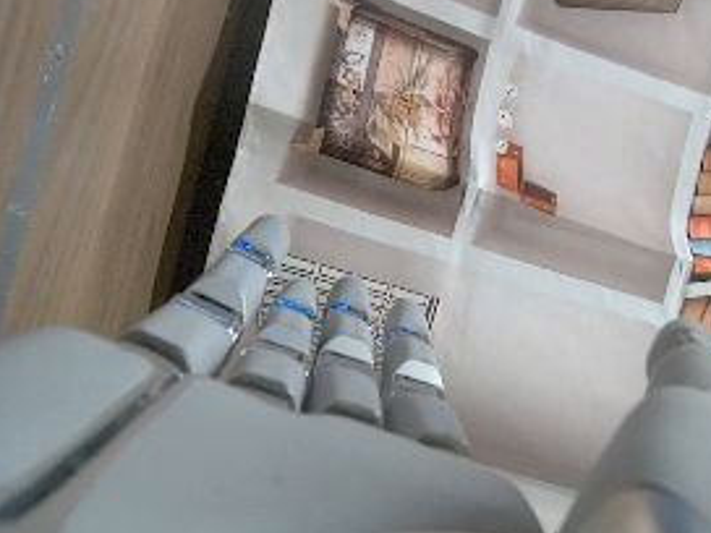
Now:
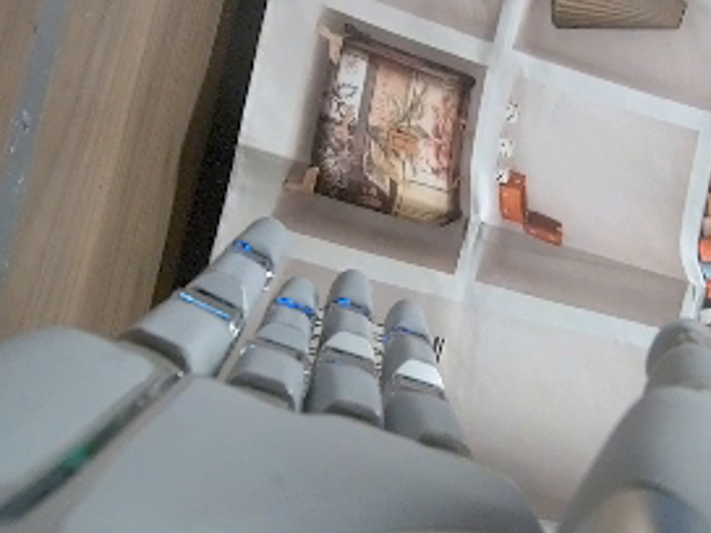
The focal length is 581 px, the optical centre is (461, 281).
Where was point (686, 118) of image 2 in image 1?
[680, 100]
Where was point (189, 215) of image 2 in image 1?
[199, 171]
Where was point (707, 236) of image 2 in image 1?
[696, 214]
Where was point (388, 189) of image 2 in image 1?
[390, 153]
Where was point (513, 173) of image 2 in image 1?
[511, 145]
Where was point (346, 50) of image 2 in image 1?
[354, 19]
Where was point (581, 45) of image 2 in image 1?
[582, 24]
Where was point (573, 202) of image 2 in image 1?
[568, 175]
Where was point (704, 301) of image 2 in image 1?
[691, 276]
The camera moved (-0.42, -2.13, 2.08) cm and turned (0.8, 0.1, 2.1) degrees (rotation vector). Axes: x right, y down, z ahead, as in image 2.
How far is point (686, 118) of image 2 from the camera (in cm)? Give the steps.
Same point in image 1: (680, 100)
Lens distortion: small, but non-square pixels can throw off triangulation
Depth ≈ 52.3 cm
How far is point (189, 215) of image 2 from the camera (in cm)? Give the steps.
Same point in image 1: (199, 171)
Lens distortion: small, but non-square pixels can throw off triangulation
Depth ≈ 46.7 cm
